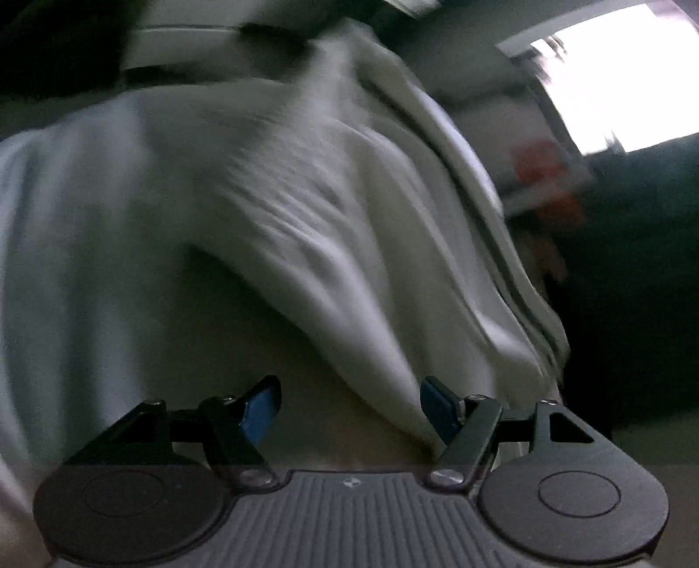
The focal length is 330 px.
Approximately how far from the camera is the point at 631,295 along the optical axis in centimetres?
123.9

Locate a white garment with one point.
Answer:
(271,209)

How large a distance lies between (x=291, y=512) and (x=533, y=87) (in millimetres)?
1795

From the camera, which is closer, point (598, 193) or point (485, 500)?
point (485, 500)

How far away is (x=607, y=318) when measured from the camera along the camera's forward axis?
135.3 centimetres

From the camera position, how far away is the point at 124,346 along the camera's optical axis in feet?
0.385

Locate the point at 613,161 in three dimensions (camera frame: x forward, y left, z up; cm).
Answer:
(106.4, -123.1, 66.0)

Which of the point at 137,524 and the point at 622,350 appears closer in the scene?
the point at 137,524

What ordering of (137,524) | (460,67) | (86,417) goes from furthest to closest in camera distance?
1. (460,67)
2. (86,417)
3. (137,524)

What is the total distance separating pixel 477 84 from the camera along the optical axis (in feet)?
4.239

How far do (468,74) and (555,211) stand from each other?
85.1 centimetres

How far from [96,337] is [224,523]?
0.111m

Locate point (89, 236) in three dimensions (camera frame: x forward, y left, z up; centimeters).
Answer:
(11.2, 12.3, 3.0)

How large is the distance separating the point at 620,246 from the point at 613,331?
468 mm

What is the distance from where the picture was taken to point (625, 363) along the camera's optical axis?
1.345m

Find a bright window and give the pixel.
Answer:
[620,78]

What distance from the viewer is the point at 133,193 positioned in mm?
134

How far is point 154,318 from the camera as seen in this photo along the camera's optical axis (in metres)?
0.133

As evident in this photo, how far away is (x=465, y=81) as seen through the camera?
1.313 meters
